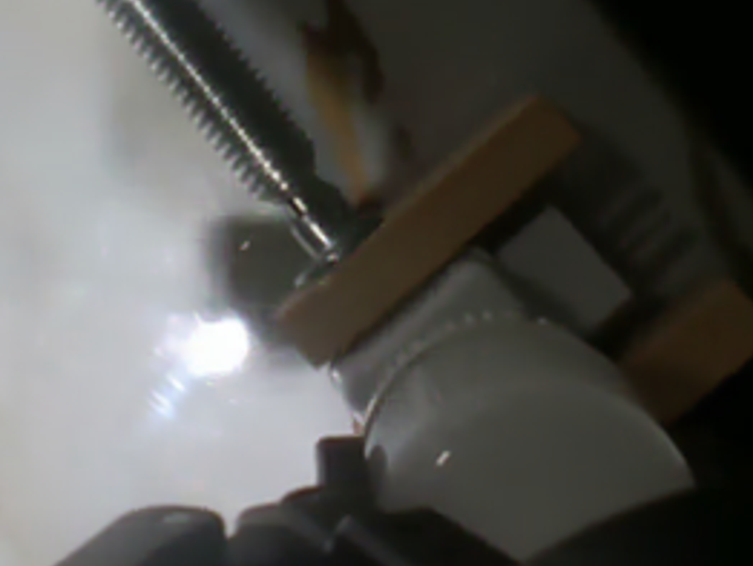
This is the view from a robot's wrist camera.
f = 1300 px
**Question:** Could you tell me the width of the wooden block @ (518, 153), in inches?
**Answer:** About 0.7 inches, judging by the image.

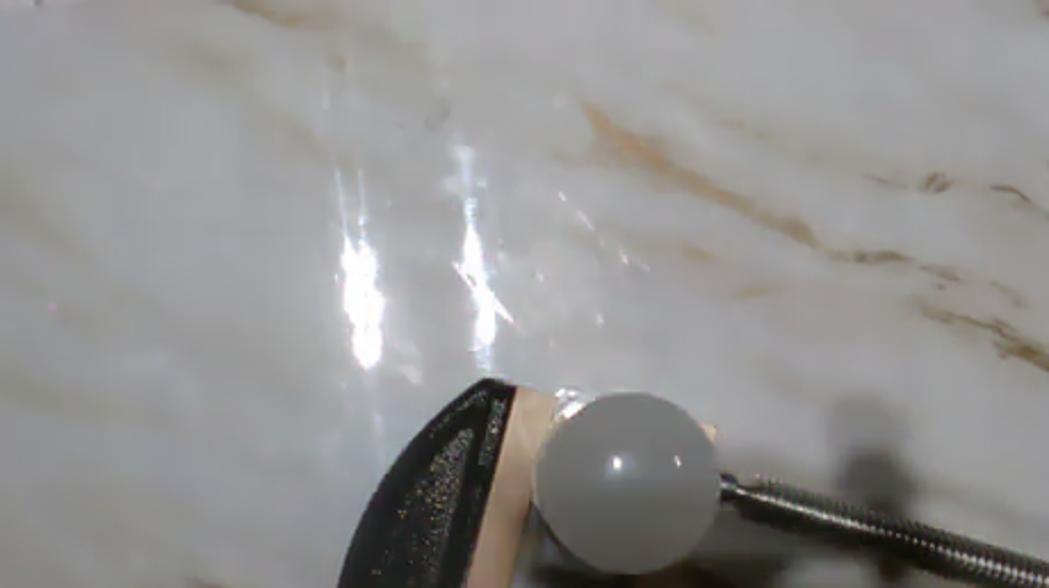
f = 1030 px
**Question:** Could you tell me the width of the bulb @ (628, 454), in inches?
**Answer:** About 1.9 inches, judging by the image.

